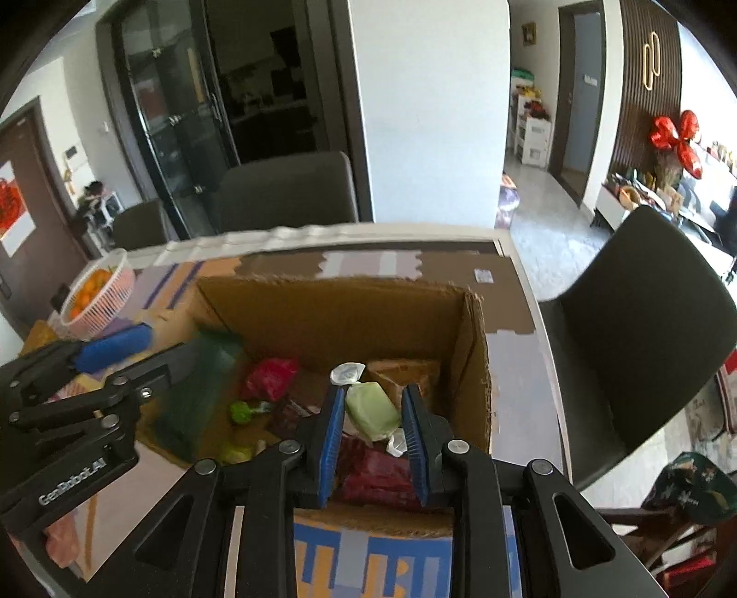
* **sensor-to-pale green wrapped candy at [371, 410] distance:** 11.8cm
* **camera range to the spot at [257, 261]:** 48.2cm
* **less depth (the spot at [169, 264] vs the spot at [514, 144]):** The spot at [169, 264]
* **the spot at [437, 243] range from camera:** 46.6cm
* **3D distance between the spot at [257, 261] and the spot at [169, 264]:** 26.8cm
* **straight-line distance the spot at [338, 406] to the pale green wrapped candy at [371, 410]:** 2.1cm
* **depth to the spot at [426, 359]:** 24.6cm
* **front-most of the spot at [338, 406], the spot at [539, 353]:** The spot at [338, 406]
